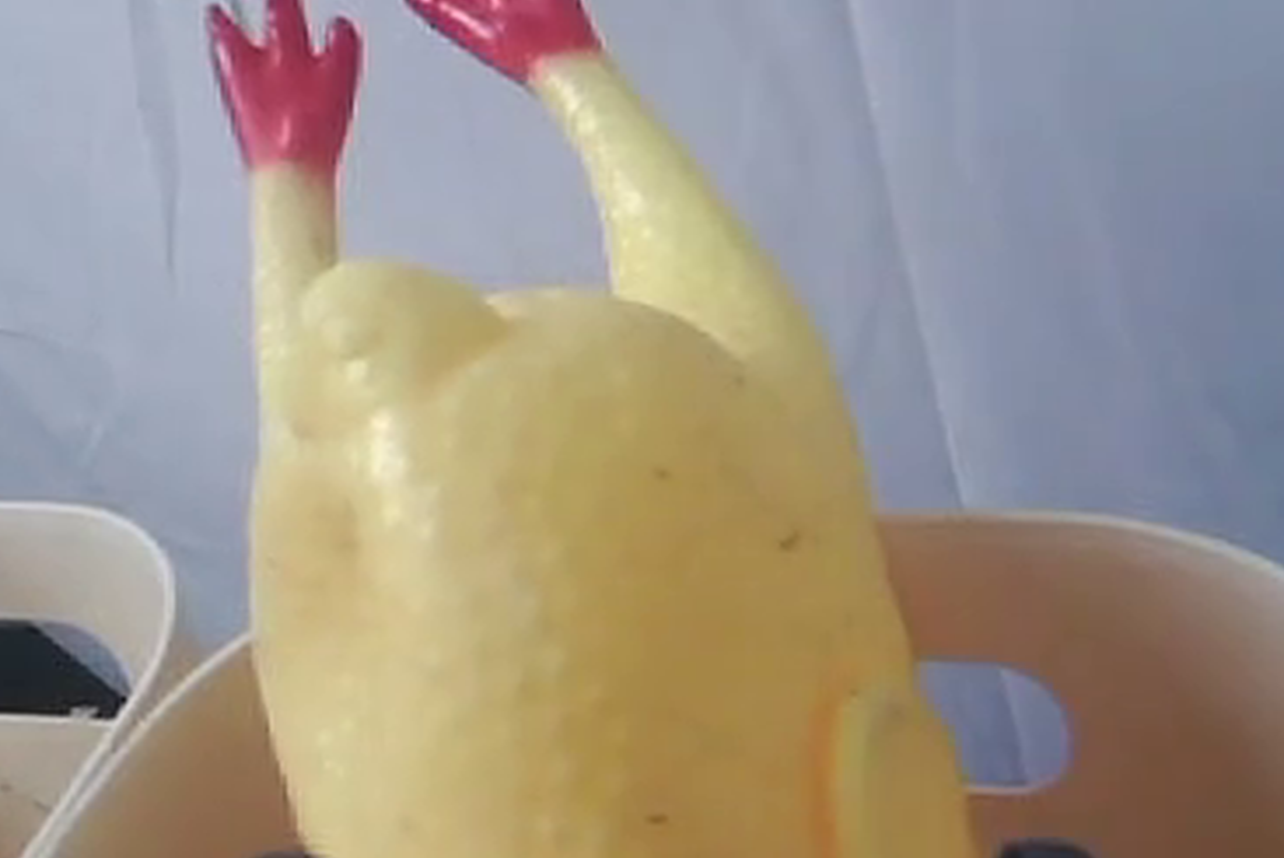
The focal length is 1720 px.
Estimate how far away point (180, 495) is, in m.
0.56
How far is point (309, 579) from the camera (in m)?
0.20
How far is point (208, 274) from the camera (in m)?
0.49
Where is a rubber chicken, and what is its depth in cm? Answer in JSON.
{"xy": [617, 758], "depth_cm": 18.5}
